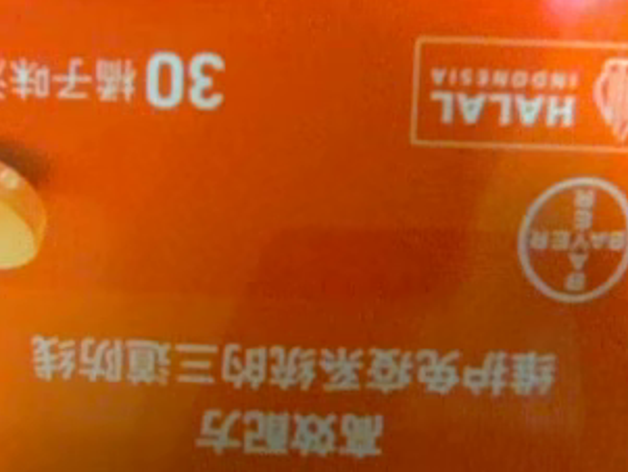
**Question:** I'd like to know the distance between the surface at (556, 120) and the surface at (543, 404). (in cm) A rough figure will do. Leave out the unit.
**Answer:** 2

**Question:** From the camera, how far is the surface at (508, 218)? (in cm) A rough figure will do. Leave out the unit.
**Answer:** 5

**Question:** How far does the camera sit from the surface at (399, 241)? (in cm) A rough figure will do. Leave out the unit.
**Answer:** 5

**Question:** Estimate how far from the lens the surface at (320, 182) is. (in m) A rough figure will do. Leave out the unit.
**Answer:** 0.05

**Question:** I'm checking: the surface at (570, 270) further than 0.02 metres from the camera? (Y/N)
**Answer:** Y

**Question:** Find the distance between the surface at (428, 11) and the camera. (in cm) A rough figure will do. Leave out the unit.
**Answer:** 5

